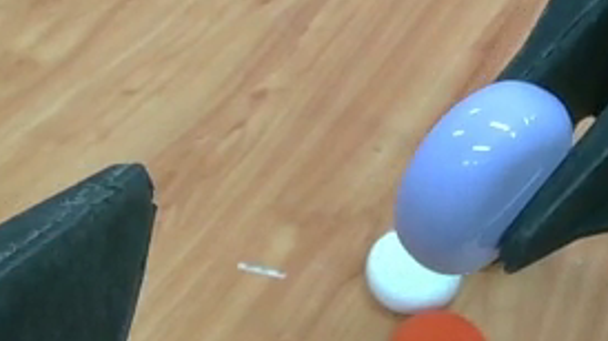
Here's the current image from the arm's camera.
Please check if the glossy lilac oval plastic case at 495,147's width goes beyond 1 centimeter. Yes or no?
yes
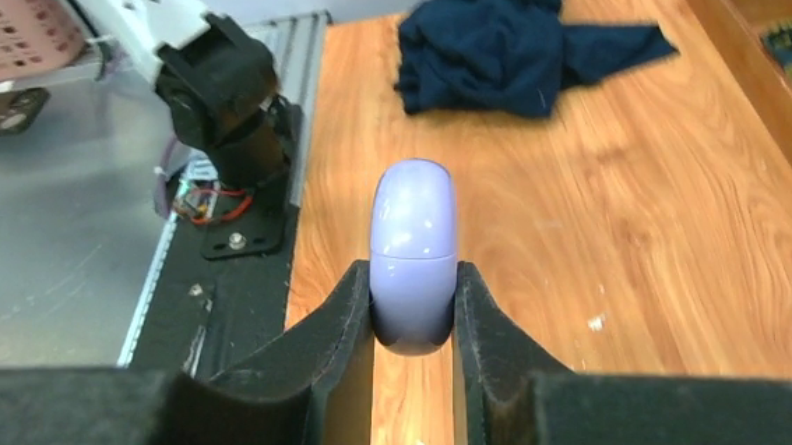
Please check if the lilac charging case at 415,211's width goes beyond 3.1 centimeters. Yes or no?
no
